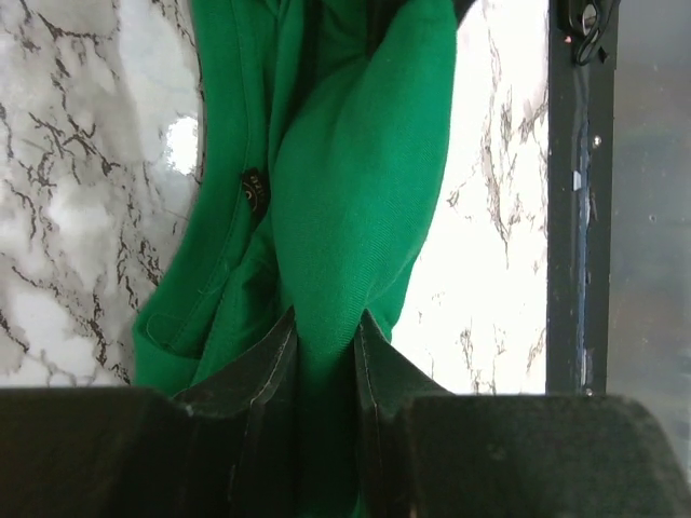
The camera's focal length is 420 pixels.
Operator: Is the small dark label to the right of the fingers? True or false?
Robot: false
Operator: is the green fabric at (353, 161) farther than 3 cm from the gripper fingertips, measured straight-line? True or false?
Robot: true
